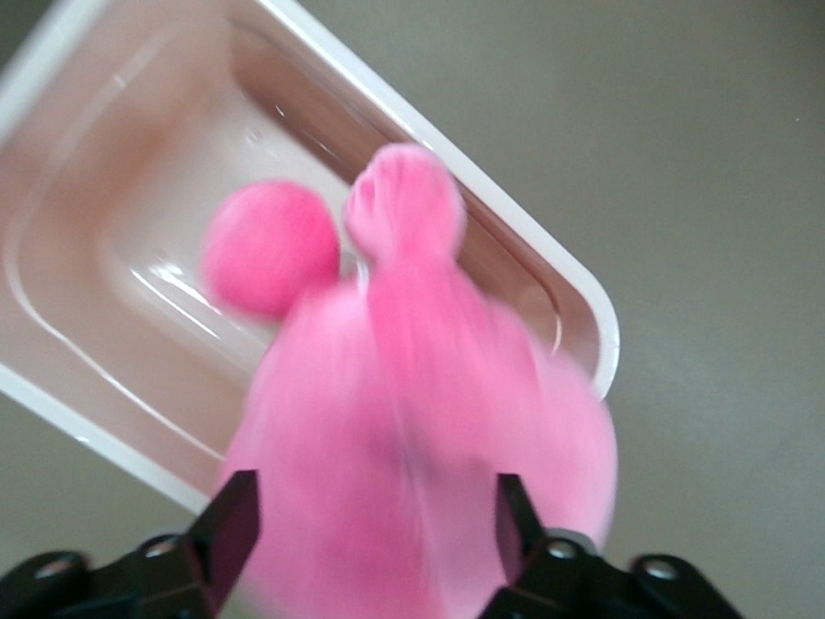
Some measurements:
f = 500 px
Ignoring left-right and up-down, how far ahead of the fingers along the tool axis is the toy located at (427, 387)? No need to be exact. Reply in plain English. Depth-wise, along the approach, the toy located at (427, 387) lies in front of the fingers by 3 centimetres.
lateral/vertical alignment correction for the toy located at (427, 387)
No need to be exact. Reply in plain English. The planar move that aligns the end effector with the toy located at (427, 387) is 2 centimetres to the right and 3 centimetres up.
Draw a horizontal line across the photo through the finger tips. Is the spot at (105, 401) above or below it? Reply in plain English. In the photo, the spot at (105, 401) is above the finger tips.
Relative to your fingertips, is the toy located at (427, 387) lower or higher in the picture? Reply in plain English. In the picture, the toy located at (427, 387) appears higher than the fingertips.
